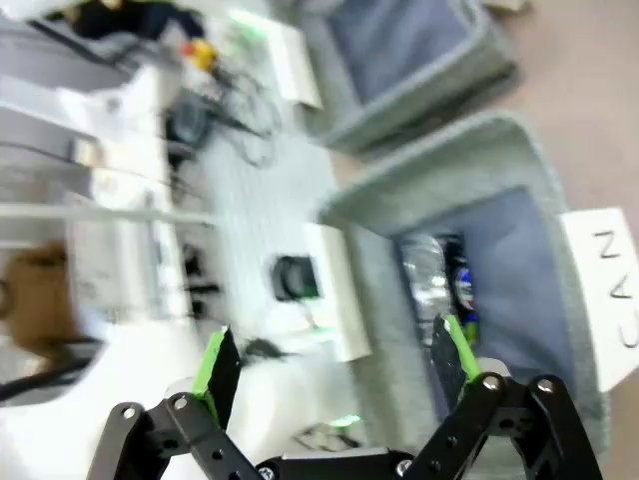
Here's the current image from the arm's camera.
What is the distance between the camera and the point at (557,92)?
~281 millimeters

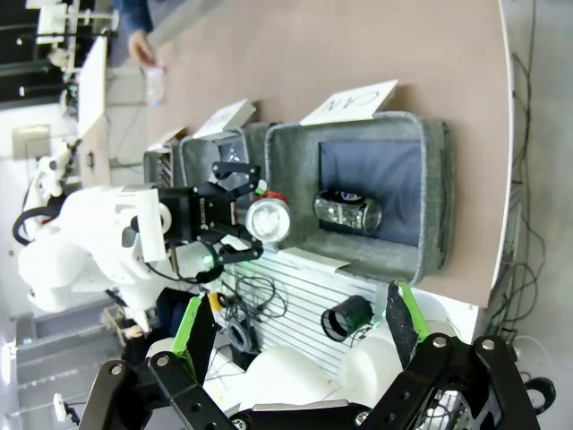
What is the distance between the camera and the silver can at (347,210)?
~512 millimeters

